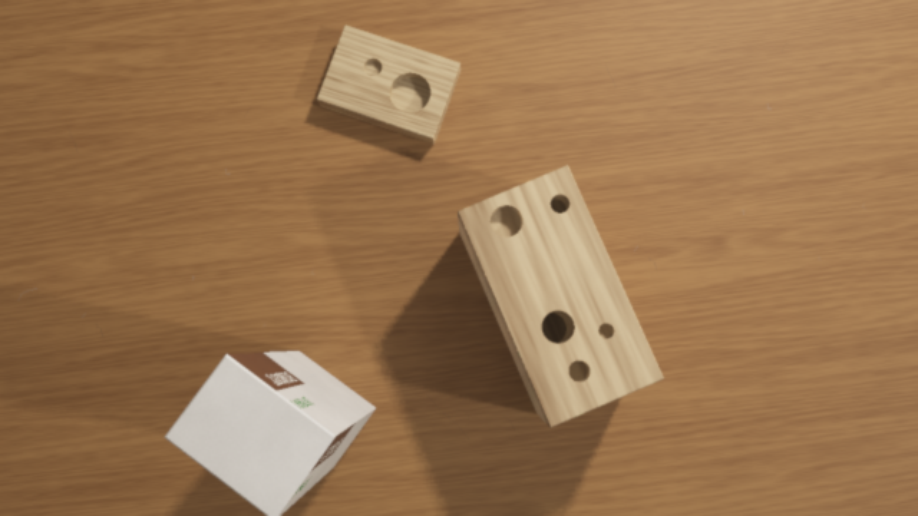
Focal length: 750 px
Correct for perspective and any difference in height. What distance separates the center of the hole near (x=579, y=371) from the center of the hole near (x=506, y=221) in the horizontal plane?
Around 8.2 cm
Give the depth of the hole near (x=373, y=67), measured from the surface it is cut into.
Around 0.4 cm
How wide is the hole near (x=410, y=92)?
Around 2.4 cm
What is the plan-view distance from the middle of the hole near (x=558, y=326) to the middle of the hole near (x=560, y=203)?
Around 6.1 cm
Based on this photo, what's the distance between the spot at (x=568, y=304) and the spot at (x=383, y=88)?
Around 17.3 cm
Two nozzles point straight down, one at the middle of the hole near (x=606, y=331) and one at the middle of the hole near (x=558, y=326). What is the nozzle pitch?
Around 2.4 cm
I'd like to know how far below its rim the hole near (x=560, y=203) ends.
Around 1.5 cm
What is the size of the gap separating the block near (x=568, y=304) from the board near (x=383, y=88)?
Around 5.4 cm
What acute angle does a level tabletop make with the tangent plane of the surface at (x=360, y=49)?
Around 0 deg
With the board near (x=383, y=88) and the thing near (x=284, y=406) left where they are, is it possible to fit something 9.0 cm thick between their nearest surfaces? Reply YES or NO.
YES
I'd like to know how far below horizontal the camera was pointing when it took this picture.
Around 83 deg
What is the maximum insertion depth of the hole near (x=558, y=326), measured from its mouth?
Around 3.2 cm
